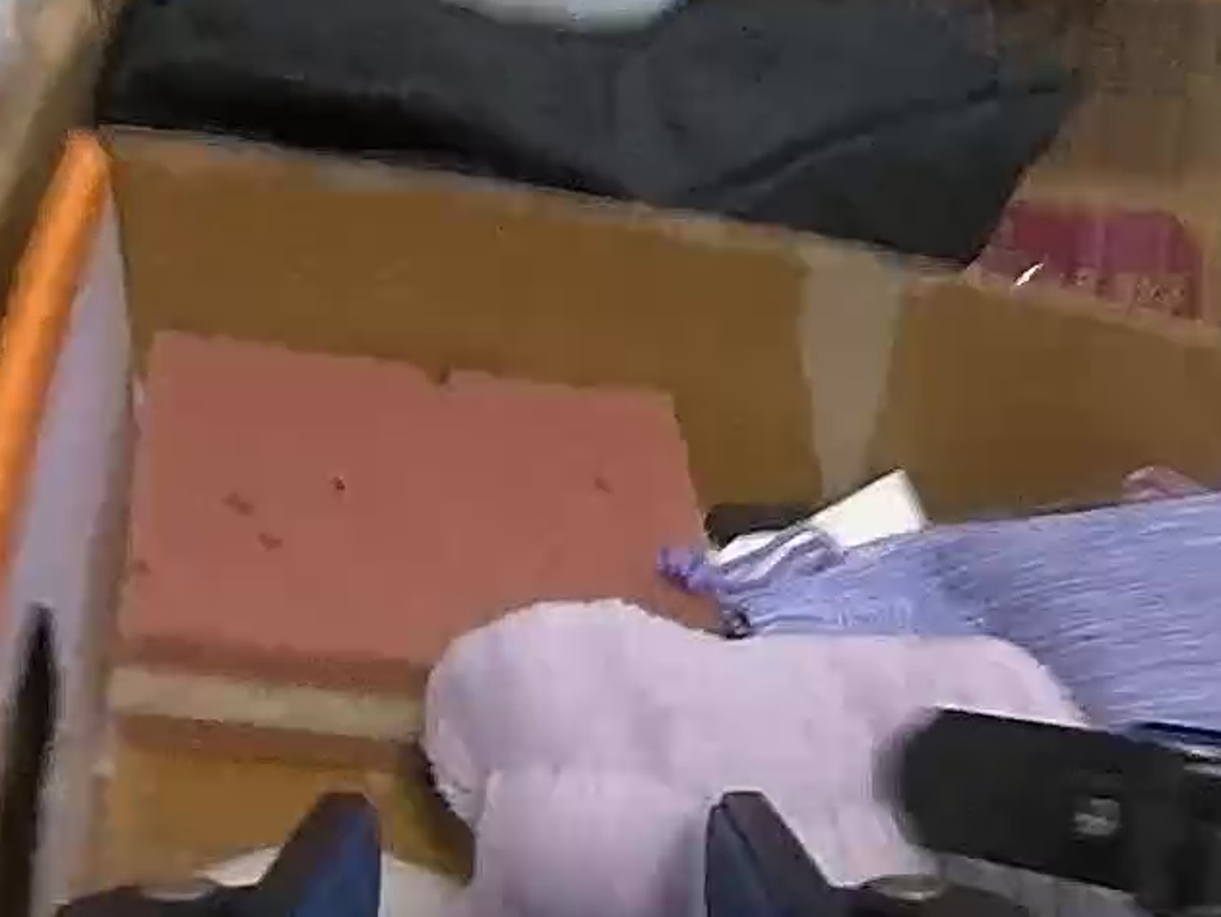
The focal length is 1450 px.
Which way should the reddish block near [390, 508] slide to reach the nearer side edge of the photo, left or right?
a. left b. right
a. left
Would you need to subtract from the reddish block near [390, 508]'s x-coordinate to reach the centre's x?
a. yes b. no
b. no
